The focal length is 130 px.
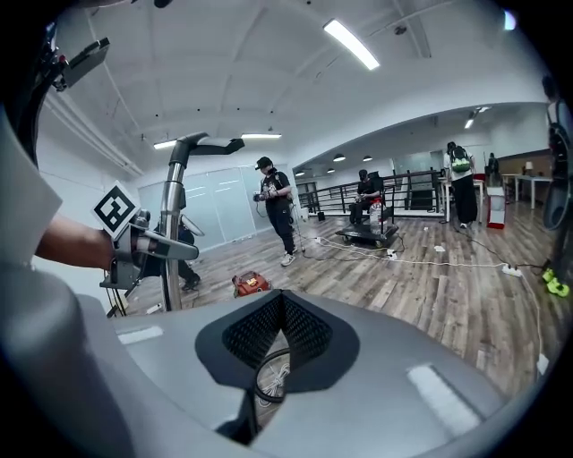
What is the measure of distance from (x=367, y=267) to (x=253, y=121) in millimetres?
4756

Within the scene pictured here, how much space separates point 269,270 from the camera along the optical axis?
1.938 m

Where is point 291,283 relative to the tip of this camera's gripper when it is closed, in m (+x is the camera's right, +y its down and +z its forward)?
(0.092, 0.640, 1.418)

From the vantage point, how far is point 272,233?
4.264m

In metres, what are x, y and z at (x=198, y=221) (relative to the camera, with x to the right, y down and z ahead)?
(-2.650, -0.103, 3.770)

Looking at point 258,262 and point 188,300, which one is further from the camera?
point 258,262

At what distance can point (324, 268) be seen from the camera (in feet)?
5.400

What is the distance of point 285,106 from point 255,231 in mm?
4217

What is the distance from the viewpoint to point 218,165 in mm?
3952

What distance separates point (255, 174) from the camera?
464.9cm

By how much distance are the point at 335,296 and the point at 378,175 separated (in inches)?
115.68

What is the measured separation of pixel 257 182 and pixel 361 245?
12.964 feet

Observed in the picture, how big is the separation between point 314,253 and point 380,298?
126.3 centimetres

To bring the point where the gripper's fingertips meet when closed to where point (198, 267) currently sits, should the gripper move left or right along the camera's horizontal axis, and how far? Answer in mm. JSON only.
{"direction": "left", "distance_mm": 1872}

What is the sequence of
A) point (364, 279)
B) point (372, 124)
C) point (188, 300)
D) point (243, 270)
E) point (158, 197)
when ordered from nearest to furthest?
point (364, 279), point (188, 300), point (243, 270), point (372, 124), point (158, 197)

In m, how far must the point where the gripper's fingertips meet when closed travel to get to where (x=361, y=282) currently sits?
1.455

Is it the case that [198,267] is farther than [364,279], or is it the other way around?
[198,267]

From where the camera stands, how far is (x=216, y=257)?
306.8cm

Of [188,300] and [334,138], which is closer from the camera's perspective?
[188,300]

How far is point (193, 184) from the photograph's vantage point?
11.916 ft

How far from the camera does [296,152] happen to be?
496.4 centimetres

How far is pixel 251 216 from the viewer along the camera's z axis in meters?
4.669

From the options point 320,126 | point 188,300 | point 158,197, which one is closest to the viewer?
point 188,300

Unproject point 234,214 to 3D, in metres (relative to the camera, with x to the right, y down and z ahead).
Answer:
(-1.671, -0.351, 4.351)

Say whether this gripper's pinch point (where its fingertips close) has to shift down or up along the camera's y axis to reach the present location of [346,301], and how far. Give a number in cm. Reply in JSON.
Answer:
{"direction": "down", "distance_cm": 62.6}

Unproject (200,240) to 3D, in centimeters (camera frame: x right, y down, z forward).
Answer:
(-260.1, 48.5, 383.2)

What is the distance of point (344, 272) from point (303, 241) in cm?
139.2
